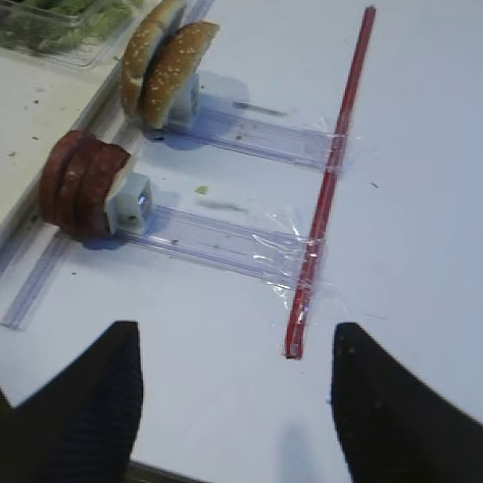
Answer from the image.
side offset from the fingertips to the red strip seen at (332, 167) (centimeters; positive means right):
+8
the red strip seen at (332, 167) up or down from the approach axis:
down
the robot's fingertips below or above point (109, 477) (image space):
above
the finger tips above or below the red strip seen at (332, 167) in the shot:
below
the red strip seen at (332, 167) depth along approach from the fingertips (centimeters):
28
